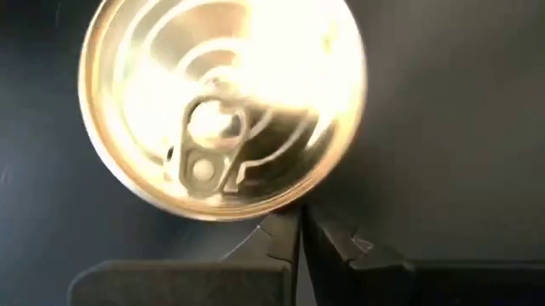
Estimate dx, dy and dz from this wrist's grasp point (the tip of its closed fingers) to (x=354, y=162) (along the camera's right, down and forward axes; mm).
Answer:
(29, -16, 25)

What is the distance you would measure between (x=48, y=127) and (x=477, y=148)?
0.210 metres

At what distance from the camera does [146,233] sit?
5.27 inches

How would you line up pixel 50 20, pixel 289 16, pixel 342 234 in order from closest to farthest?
1. pixel 342 234
2. pixel 289 16
3. pixel 50 20

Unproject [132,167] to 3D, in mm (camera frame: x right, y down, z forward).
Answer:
(-51, 4, 98)

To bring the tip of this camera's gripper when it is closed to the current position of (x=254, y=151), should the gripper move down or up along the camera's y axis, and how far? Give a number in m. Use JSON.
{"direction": "up", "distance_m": 0.021}

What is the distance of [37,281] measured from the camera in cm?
13.3

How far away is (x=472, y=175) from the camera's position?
0.455 ft

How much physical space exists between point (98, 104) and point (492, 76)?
0.176 meters

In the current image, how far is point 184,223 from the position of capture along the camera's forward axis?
134 millimetres

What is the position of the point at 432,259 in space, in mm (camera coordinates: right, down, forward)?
(78, 52, 136)

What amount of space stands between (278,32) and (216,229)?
0.303 feet

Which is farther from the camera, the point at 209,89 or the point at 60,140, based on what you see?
the point at 60,140

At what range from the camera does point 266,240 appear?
67 mm

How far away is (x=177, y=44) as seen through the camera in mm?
101

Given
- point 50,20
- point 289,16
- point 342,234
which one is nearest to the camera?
point 342,234

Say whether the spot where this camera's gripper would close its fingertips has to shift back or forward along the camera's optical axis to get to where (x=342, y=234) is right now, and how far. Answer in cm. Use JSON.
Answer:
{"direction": "back", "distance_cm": 4.0}

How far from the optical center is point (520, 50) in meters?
0.135

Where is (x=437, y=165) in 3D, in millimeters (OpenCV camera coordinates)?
(82, 5, 138)

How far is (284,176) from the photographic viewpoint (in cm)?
10.2

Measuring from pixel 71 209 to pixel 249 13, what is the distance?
4.82 inches

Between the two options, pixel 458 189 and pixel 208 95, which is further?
pixel 458 189

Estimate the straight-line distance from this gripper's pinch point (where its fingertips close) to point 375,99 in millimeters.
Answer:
66

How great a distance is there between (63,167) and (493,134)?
212 millimetres

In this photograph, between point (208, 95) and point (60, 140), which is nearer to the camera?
point (208, 95)

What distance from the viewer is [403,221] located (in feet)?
0.454
